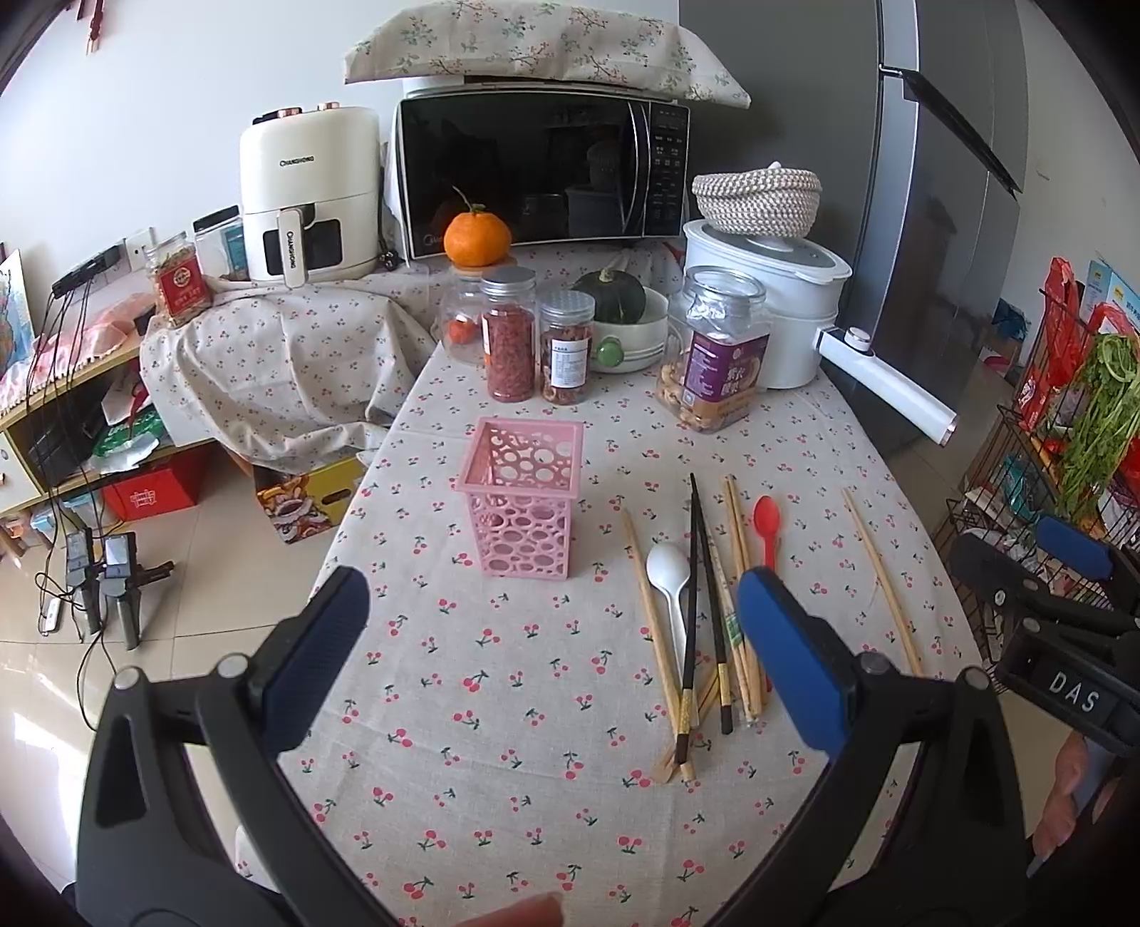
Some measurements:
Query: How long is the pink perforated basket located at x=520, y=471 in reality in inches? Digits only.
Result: 4.7
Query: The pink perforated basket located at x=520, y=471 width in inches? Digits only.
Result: 2.7
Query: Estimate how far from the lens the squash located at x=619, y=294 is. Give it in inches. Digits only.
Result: 20.2
